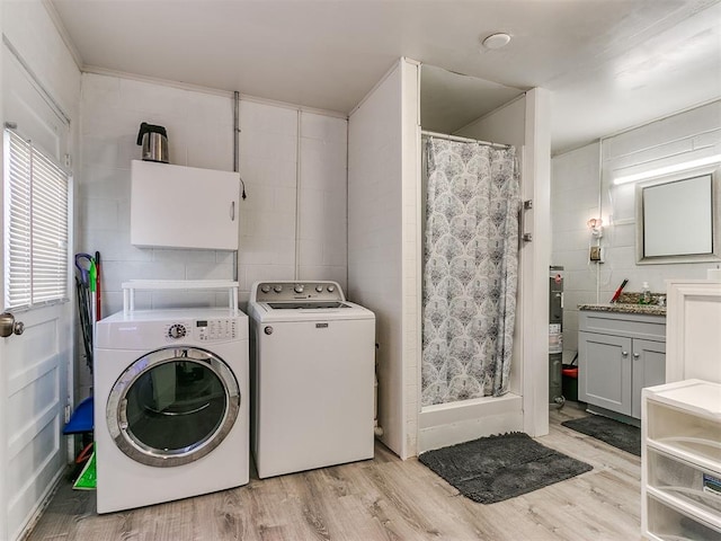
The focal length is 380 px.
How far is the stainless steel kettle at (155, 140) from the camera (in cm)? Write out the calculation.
Edge pixels: (152, 124), (152, 161)
Actual span: about 23.3 cm
Span in pixels = 161 - 124 = 37 px
Depth = focal length * actual span / span in pixels = 380 * 23.3 / 37 = 239.3 cm
